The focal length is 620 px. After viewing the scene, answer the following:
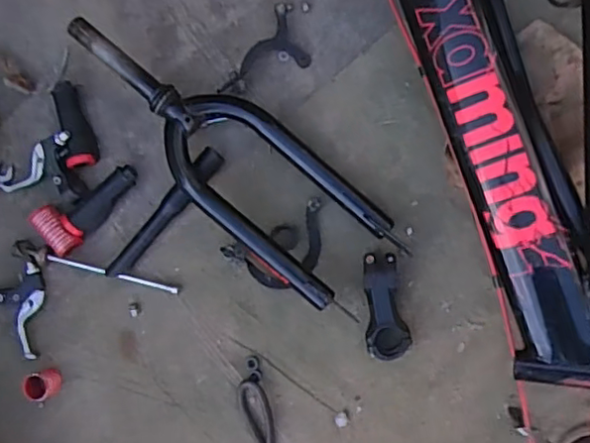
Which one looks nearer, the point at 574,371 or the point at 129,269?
the point at 574,371

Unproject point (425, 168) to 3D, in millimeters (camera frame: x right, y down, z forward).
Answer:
(150, -60, 716)

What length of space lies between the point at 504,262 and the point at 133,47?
0.483 m

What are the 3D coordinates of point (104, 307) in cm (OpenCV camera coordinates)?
(-22.9, 10.4, 74.9)

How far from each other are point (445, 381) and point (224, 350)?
261 millimetres

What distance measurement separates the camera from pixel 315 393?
736 mm

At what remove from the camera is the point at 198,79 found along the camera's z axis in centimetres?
72.8

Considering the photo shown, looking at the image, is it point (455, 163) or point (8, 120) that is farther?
point (8, 120)

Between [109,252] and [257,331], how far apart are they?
201 mm

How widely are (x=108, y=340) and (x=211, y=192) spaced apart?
0.738 ft

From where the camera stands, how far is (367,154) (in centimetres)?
72.7

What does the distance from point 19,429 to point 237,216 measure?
38.1 cm

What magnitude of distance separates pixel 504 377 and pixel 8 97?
0.669 m

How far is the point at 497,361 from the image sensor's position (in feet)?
2.324

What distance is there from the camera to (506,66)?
0.661 meters

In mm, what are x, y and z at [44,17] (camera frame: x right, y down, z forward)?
(-299, -243, 744)

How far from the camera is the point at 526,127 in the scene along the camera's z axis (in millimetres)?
646

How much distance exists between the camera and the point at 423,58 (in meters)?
0.662

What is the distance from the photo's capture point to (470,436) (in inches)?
28.25

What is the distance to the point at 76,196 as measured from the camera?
731 mm
